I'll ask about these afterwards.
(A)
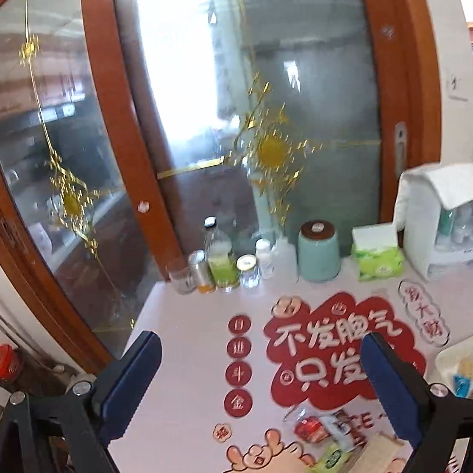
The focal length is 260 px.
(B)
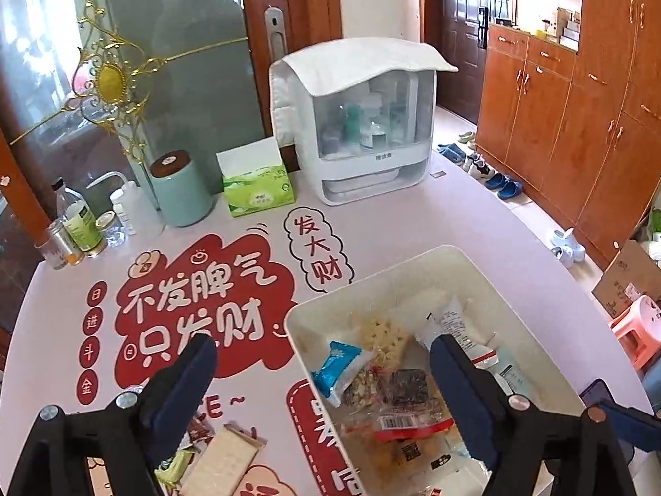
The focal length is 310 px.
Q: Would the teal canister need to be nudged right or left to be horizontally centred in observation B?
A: Right.
